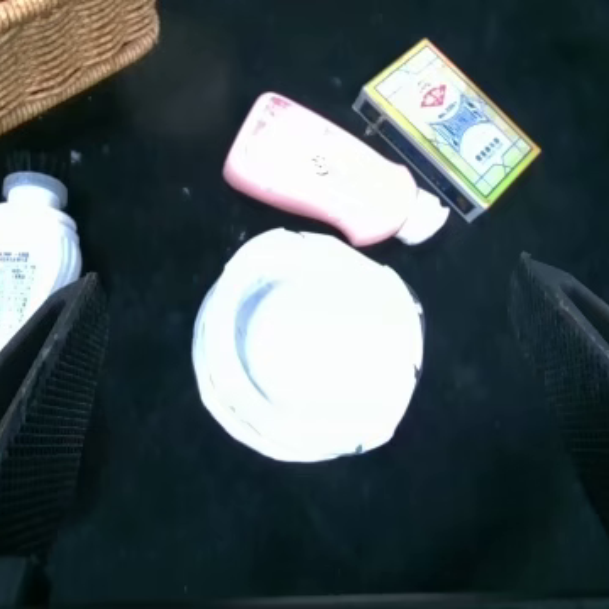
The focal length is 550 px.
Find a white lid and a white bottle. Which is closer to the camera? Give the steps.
White lid: pixel (427, 217), depth ≈ 28.1 cm
White bottle: pixel (24, 254), depth ≈ 21.3 cm
Depths: 21.3 < 28.1
Closer to the camera: white bottle
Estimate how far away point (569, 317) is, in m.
0.096
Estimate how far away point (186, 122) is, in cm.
28.9
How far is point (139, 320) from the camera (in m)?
0.252
